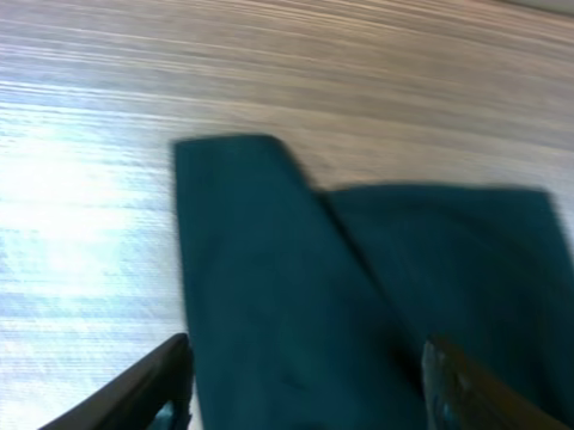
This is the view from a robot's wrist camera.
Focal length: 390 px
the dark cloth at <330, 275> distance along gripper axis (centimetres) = 13.8
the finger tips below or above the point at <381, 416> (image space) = above
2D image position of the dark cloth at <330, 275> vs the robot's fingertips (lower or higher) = higher
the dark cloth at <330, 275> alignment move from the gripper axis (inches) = right by 0.5, down by 2.9
